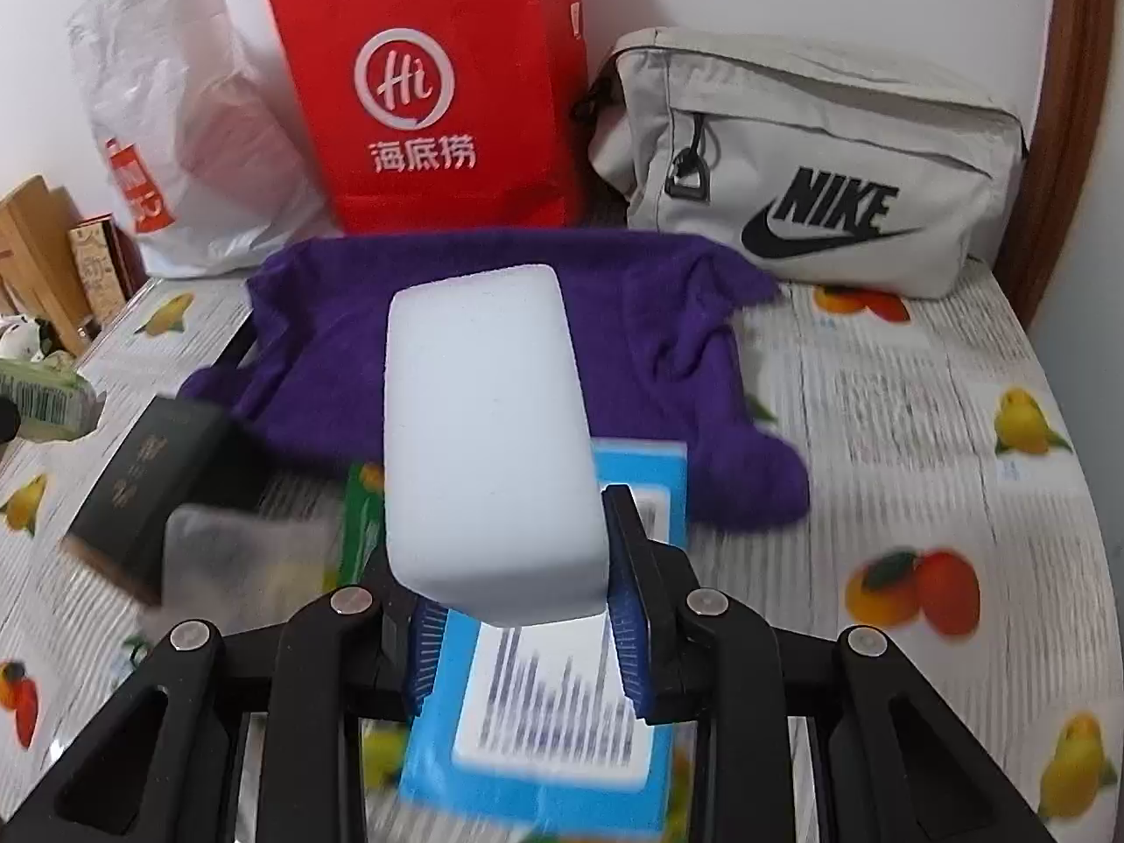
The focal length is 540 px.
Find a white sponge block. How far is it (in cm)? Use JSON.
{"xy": [496, 518], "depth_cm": 7.2}
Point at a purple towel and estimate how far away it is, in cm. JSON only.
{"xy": [651, 301], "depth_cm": 35.4}
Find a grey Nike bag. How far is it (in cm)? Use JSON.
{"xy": [860, 167], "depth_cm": 30.5}
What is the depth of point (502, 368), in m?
0.085
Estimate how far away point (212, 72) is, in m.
0.357
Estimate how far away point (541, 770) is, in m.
0.136
